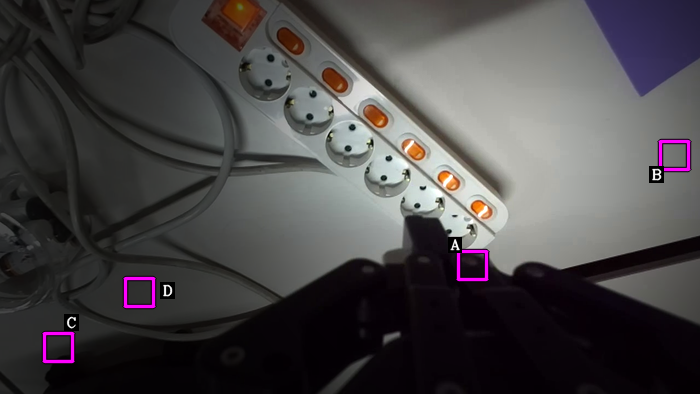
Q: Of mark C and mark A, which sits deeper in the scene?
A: mark C
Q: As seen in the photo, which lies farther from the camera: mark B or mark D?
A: mark D
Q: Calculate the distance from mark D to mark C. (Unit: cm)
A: ~15.4 centimetres
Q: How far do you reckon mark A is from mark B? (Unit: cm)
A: ~35.5 centimetres
